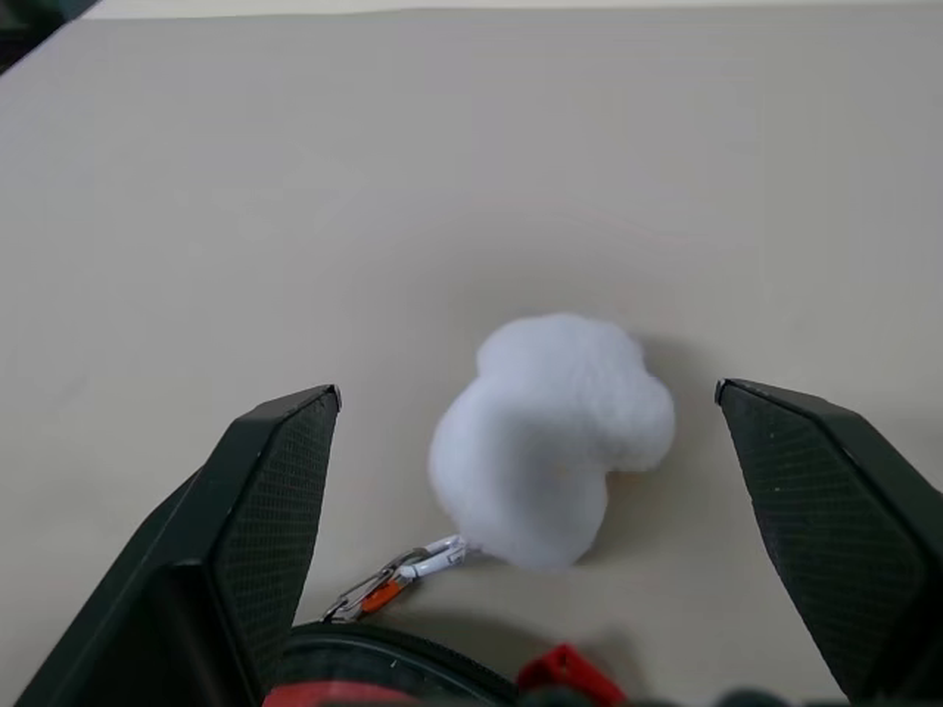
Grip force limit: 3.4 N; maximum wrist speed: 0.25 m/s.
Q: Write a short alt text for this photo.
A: A fluffy white object lies on a plain pale surface between two dark gripper fingers, with a small metal clip beside it.
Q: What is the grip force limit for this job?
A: The grip force limit is 3.4 N.
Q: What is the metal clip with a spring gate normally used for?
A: Clipping or fastening things together
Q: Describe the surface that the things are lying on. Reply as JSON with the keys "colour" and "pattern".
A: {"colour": "light grey-beige", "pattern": "plain"}
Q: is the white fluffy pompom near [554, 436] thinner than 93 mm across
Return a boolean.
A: True
